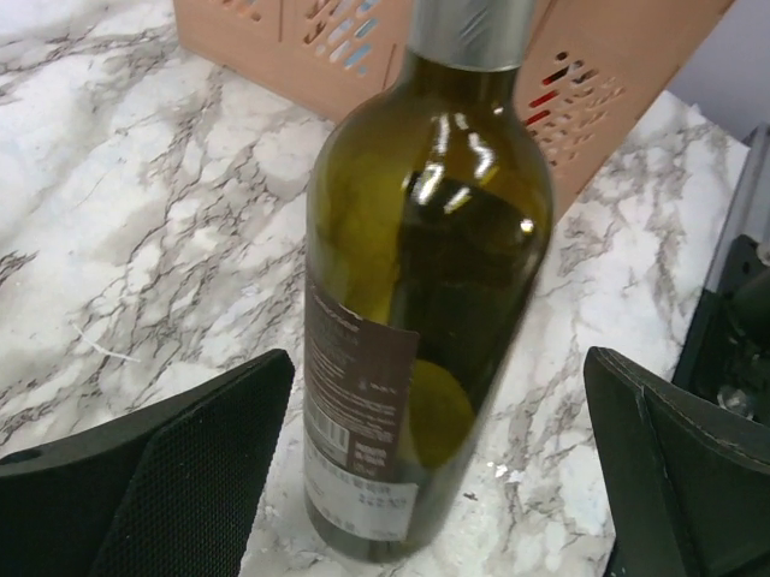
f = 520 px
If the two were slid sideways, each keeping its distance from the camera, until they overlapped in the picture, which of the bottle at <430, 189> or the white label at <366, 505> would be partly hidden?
the white label
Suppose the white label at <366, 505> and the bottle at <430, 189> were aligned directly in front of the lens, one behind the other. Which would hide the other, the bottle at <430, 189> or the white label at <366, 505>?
the bottle
